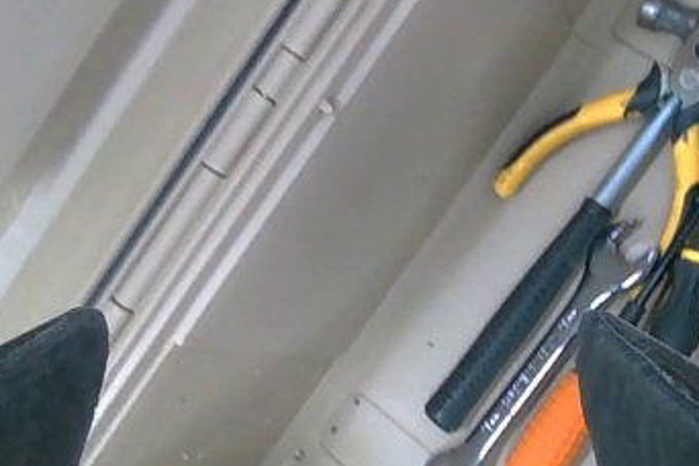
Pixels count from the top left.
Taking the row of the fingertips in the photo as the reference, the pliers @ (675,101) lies above it.
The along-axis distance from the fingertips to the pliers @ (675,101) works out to 8.1 inches.
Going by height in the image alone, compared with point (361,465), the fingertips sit higher.
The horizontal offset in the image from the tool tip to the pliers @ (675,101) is 5.8 inches to the right.
